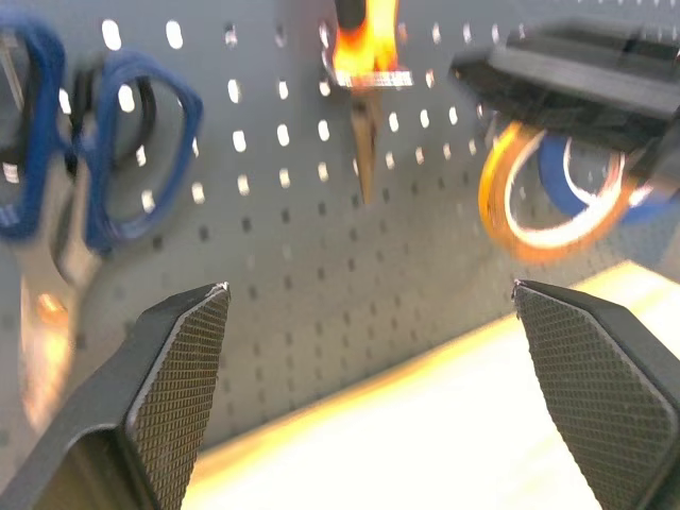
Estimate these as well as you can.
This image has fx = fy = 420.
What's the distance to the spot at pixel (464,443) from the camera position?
30.2 cm

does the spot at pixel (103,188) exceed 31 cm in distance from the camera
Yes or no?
no

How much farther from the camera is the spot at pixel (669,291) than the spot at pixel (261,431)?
13.8 cm

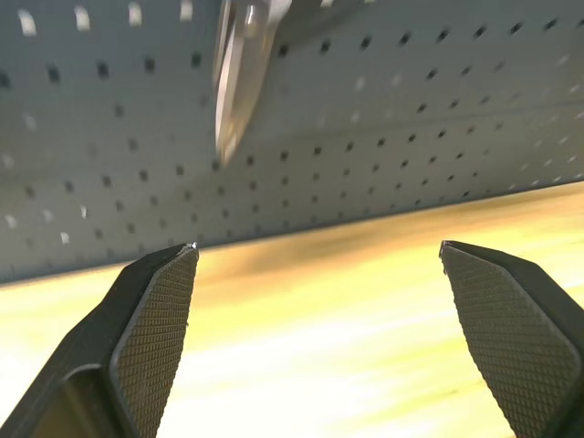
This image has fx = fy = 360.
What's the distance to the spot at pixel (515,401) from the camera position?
7.2 cm

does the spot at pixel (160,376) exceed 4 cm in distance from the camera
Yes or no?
yes

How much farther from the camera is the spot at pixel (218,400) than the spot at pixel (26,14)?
7.1 cm

